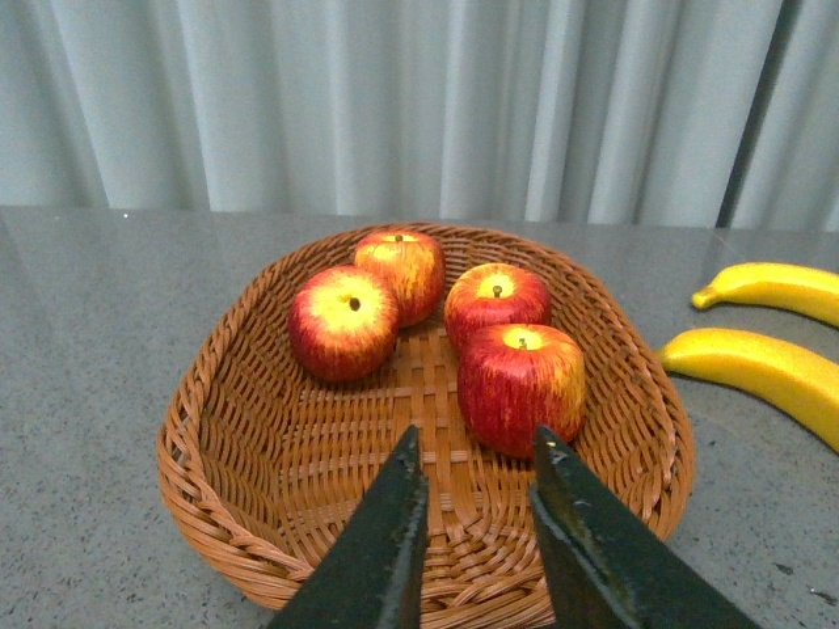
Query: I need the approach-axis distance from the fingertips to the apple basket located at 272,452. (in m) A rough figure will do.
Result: 0.13
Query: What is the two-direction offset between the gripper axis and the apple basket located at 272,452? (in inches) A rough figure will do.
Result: 3 to the left, 5 down
